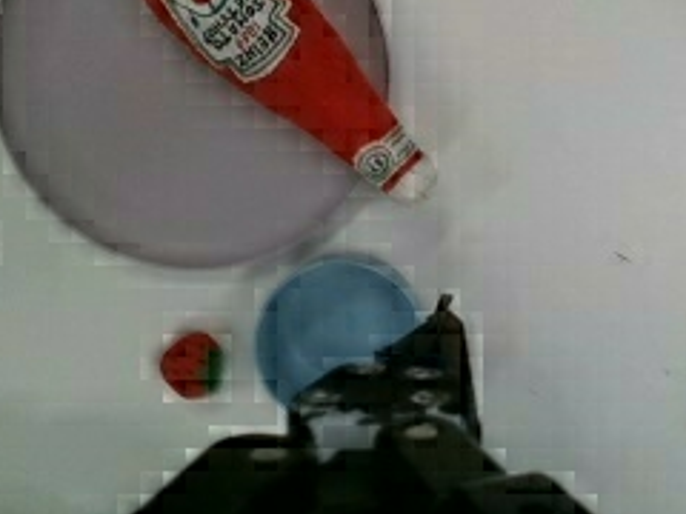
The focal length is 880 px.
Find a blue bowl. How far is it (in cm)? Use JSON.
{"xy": [332, 326], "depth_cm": 54.4}
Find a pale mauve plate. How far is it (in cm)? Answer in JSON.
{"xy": [127, 169], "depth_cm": 54.6}
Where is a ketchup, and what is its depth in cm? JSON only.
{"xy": [267, 47], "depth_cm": 49.9}
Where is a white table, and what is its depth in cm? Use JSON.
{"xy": [684, 98], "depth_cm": 57.1}
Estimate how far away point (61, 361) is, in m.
0.553
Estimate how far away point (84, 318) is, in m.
0.554
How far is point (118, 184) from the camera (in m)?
0.544
